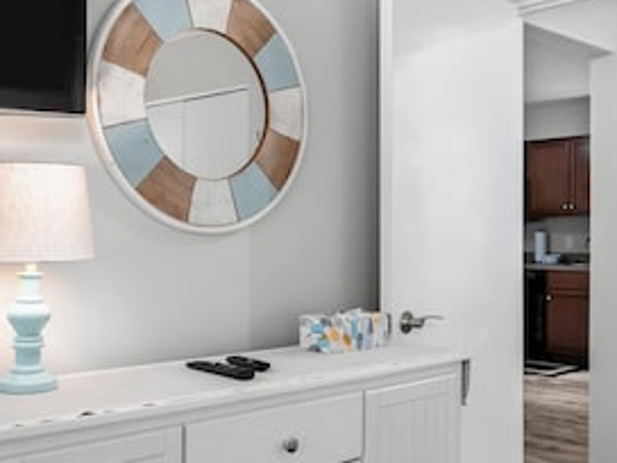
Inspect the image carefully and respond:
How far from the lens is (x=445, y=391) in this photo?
231 centimetres

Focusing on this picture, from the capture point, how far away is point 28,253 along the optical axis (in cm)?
168

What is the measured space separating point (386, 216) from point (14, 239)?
127cm

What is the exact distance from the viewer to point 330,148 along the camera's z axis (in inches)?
107

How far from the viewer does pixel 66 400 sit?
1.68 metres

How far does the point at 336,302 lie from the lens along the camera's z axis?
273 centimetres

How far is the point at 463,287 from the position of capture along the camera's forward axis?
291 centimetres

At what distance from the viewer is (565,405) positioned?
19.1 ft

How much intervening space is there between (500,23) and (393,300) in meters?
1.22

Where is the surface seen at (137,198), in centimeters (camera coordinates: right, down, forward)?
(-45, -9, 217)

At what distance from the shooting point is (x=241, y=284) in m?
2.45

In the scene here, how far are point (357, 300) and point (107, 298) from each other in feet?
3.17

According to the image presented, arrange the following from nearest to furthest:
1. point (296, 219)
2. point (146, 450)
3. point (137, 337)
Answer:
point (146, 450) → point (137, 337) → point (296, 219)

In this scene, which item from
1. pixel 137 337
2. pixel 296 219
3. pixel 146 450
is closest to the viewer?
pixel 146 450

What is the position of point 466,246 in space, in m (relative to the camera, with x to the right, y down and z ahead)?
(0.58, 0.06, 2.93)

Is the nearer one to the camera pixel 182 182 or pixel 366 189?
pixel 182 182

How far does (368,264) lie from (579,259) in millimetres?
5524

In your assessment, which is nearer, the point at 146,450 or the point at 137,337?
the point at 146,450

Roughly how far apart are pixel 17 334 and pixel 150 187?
587 millimetres

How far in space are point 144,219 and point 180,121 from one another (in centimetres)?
29

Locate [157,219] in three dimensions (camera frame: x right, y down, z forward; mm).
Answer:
(-408, -32, 2229)

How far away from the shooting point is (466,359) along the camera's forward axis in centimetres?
236

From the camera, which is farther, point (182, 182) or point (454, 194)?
point (454, 194)
